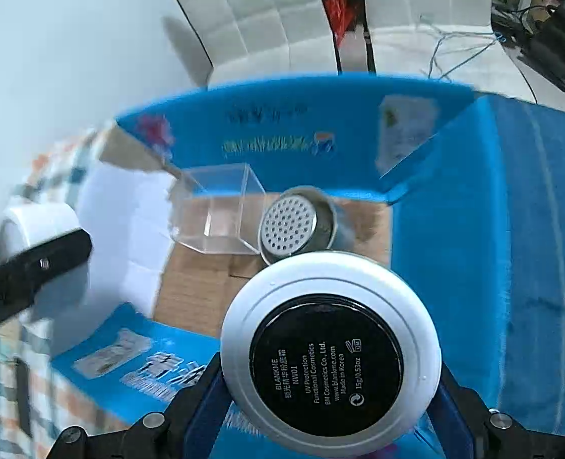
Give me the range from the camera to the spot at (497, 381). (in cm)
10.9 cm
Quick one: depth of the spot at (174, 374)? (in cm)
22.0 cm
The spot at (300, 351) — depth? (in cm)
8.9 cm
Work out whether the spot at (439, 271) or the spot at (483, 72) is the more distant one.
The spot at (483, 72)
